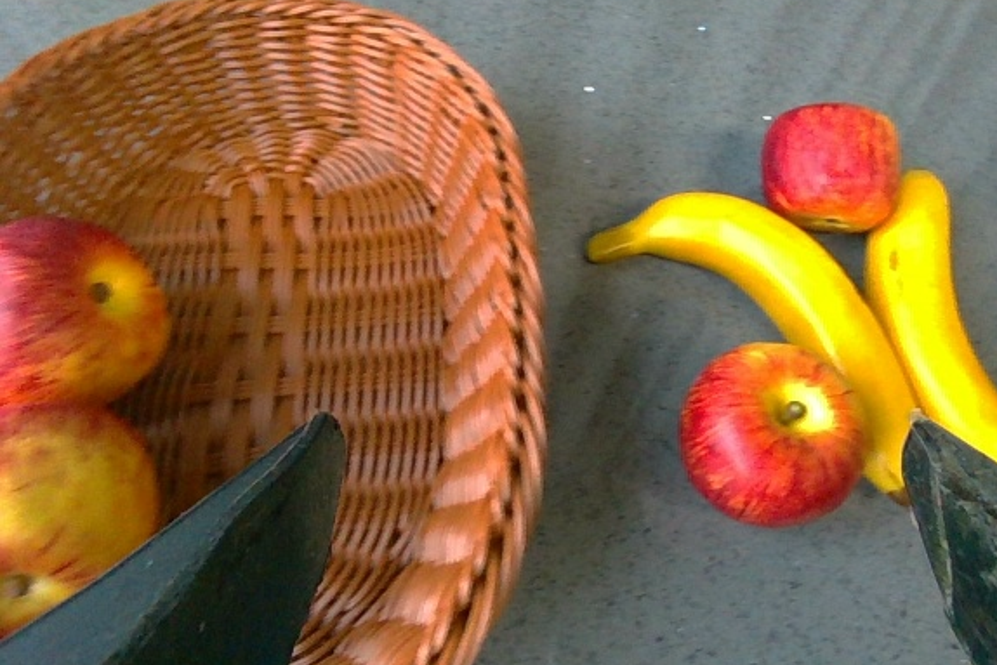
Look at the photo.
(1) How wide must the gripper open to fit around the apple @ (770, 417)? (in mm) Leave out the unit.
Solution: 68
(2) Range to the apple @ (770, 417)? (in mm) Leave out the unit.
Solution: 256
